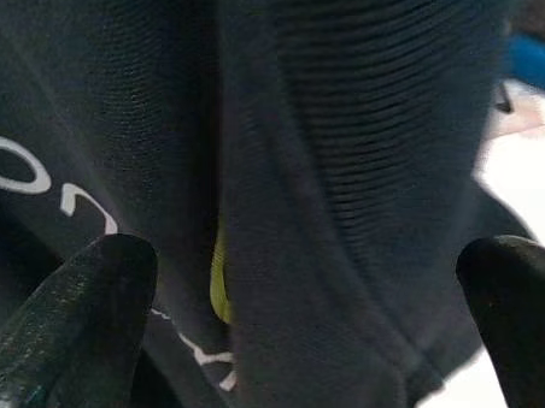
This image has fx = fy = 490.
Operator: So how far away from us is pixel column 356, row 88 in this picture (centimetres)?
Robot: 6.7 cm
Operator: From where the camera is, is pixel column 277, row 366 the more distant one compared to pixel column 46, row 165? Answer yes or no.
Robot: No
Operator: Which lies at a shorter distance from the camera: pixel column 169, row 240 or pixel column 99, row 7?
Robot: Pixel column 99, row 7
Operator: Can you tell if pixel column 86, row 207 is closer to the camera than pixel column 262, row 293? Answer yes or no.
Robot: No
